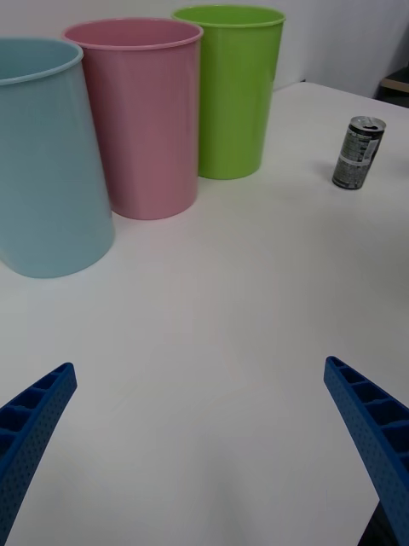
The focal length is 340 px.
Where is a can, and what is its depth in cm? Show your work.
Location: (358, 151)
Edge pixels: (341, 147), (374, 158)
Size in pixels = sqrt((374 - 341)**2 + (158 - 147)**2) = 35 px
Actual size ~ 5.1 cm
Distance = focal length * actual size / size in pixels = 340 * 5.1 / 35 = 49.5 cm
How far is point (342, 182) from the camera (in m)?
0.548
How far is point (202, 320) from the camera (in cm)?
36.1
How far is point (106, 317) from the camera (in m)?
0.353
